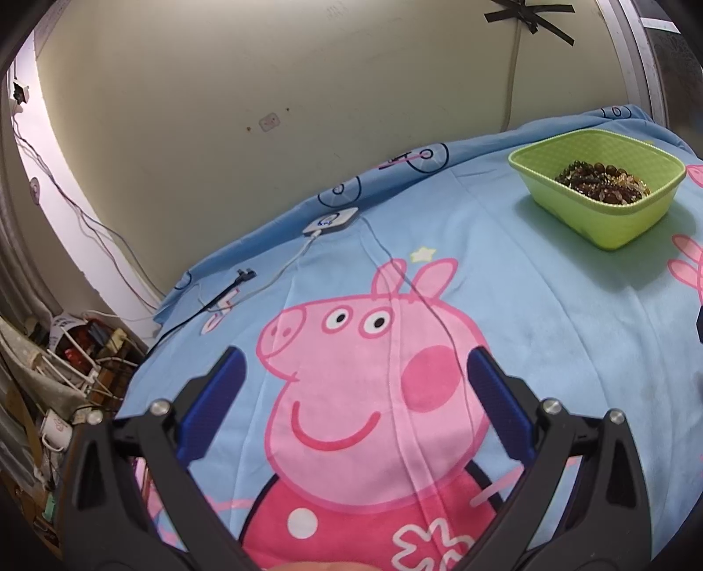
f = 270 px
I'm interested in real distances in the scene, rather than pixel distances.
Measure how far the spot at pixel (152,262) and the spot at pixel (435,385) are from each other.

~722 mm

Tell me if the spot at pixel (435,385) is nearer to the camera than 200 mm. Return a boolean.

True

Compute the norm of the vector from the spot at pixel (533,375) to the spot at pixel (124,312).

My estimate is 816 mm.

